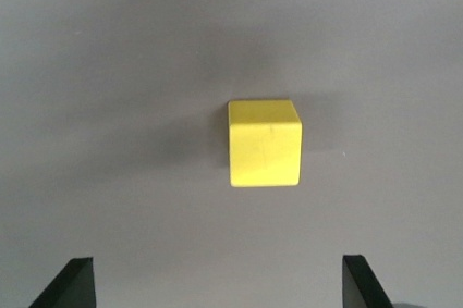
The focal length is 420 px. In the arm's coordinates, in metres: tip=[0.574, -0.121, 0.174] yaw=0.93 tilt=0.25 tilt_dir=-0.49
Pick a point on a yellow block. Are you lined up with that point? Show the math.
Yellow block: pixel (264, 125)
Spot straight below the gripper: (221, 107)
Offset right in the picture ≈ 0.029 m
Offset up in the picture ≈ 0.003 m
Picture right, in the arm's axes = (cos(yaw), sin(yaw)) = (cos(0.93), sin(0.93)) = (0.598, 0.802)
Picture up, in the arm's axes = (-sin(yaw), cos(yaw)) = (-0.802, 0.598)
Move = offset right * picture right + offset up * picture up = 0.029 * (0.598, 0.802) + 0.003 * (-0.802, 0.598) = (0.015, 0.025) m
Target = tip + move = (0.574, -0.121) + (0.015, 0.025) = (0.589, -0.096) m
Distance to move = sqrt(0.015^2 + 0.025^2) = 0.029 m
Lined up (within 0.02 m)? 0.029 >= 0.02, so no
